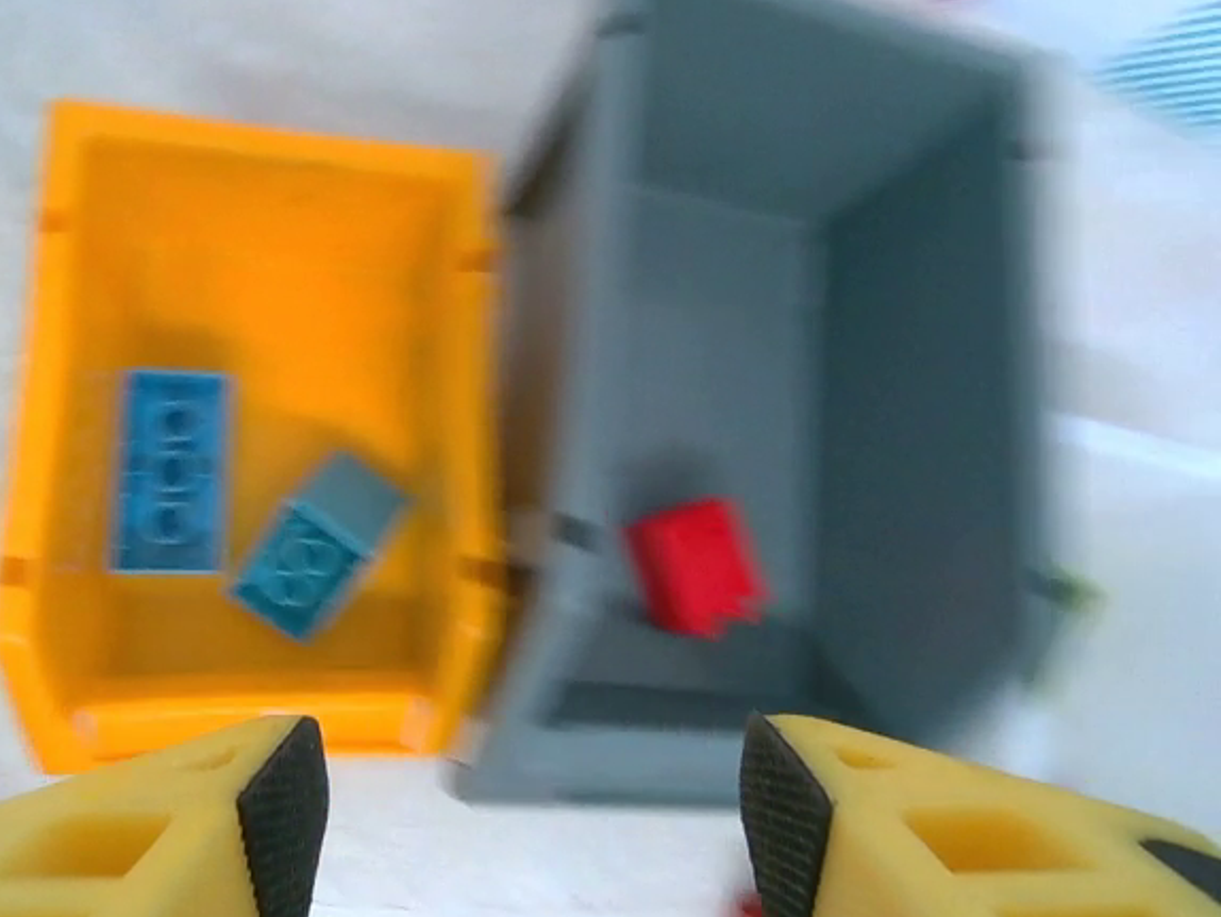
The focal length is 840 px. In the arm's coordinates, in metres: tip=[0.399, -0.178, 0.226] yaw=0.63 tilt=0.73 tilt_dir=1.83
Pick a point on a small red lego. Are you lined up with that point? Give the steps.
Small red lego: pixel (703, 581)
Going straight down, the gripper lands at: (357, 677)
Offset right in the picture ≈ 0.116 m
Offset up in the picture ≈ 0.029 m
Picture right, in the arm's axes = (cos(yaw), sin(yaw)) = (cos(0.63), sin(0.63)) = (0.808, 0.589)
Picture up, in the arm's axes = (-sin(yaw), cos(yaw)) = (-0.589, 0.808)
Move = offset right × picture right + offset up × picture up = 0.116 × (0.808, 0.589) + 0.029 × (-0.589, 0.808) = (0.077, 0.092) m
Target = tip + move = (0.399, -0.178) + (0.077, 0.092) = (0.476, -0.086) m
Distance to move = √(0.077² + 0.092²) = 0.120 m
Lined up (within 0.02 m)? 0.120 ≥ 0.02, so no
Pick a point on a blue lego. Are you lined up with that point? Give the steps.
Blue lego: pixel (169, 507)
Going straight down, the gripper lands at: (357, 677)
Offset right in the picture ≈ -0.058 m
Offset up in the picture ≈ 0.051 m
Picture right, in the arm's axes = (cos(yaw), sin(yaw)) = (cos(0.63), sin(0.63)) = (0.808, 0.589)
Picture up, in the arm's axes = (-sin(yaw), cos(yaw)) = (-0.589, 0.808)
Move = offset right × picture right + offset up × picture up = -0.058 × (0.808, 0.589) + 0.051 × (-0.589, 0.808) = (-0.077, 0.007) m
Target = tip + move = (0.399, -0.178) + (-0.077, 0.007) = (0.322, -0.171) m
Distance to move = √((-0.077)² + 0.007²) = 0.077 m
Lined up (within 0.02 m)? 0.077 ≥ 0.02, so no
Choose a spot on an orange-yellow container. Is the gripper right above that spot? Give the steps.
Orange-yellow container: pixel (311, 267)
Going straight down, the gripper lands at: (357, 677)
Offset right in the picture ≈ -0.019 m
Offset up in the picture ≈ 0.141 m
Picture right, in the arm's axes = (cos(yaw), sin(yaw)) = (cos(0.63), sin(0.63)) = (0.808, 0.589)
Picture up, in the arm's axes = (-sin(yaw), cos(yaw)) = (-0.589, 0.808)
Move = offset right × picture right + offset up × picture up = -0.019 × (0.808, 0.589) + 0.141 × (-0.589, 0.808) = (-0.098, 0.103) m
Target = tip + move = (0.399, -0.178) + (-0.098, 0.103) = (0.301, -0.075) m
Distance to move = √((-0.098)² + 0.103²) = 0.142 m
Lined up (within 0.02 m)? 0.142 ≥ 0.02, so no
